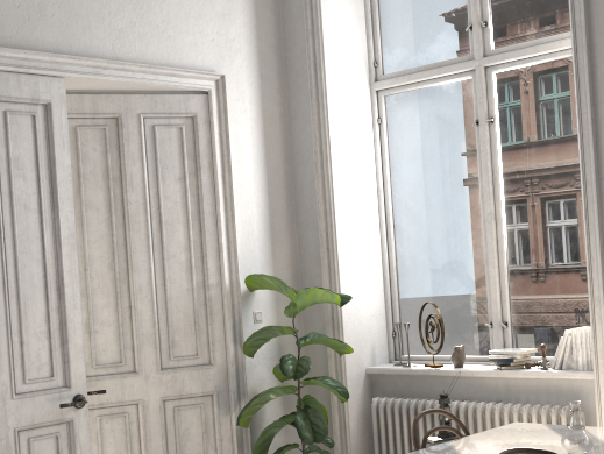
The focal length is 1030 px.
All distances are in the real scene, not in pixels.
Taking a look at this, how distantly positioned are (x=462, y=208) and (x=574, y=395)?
146 cm

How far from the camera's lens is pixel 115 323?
6.32 metres

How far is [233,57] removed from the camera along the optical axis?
6.82m

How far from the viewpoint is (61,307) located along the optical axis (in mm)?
5732

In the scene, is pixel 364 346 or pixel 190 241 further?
pixel 364 346

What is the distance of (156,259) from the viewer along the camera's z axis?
21.2 ft

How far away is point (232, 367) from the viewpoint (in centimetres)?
657

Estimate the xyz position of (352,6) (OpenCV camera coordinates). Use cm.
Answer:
(34, -151, 717)

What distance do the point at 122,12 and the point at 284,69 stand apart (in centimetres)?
138

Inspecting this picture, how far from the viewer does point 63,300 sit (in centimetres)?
573

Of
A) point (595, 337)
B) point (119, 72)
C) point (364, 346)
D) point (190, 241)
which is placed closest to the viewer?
point (595, 337)

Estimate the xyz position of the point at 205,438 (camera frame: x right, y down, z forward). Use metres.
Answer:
(-0.61, 1.34, 6.49)

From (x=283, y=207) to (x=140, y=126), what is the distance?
1176 millimetres

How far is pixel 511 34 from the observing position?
654 centimetres

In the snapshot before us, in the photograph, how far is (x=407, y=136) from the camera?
7097mm

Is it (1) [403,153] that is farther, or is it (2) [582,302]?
(1) [403,153]

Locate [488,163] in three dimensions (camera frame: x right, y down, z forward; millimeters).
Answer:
(1182, -400, 6610)

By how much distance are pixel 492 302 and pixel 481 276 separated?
201 millimetres

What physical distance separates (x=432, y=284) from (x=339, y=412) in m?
1.07

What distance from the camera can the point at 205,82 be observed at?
21.7 feet

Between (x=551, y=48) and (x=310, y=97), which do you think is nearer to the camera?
(x=551, y=48)

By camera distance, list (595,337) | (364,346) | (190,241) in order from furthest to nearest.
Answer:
(364,346)
(190,241)
(595,337)

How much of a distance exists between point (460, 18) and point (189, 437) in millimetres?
3214
